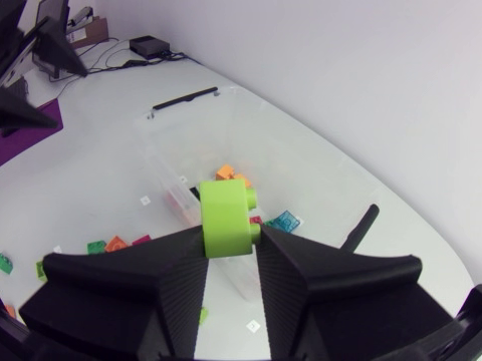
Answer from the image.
Question: Could a parallel gripper set to 0.87cm close around the lime brick?
Answer: No.

Question: How far does the camera sit from the lime brick?
Answer: Around 9.2cm.

Question: Along whichever side is longest, how long is the lime brick?
Answer: Around 3.3cm.

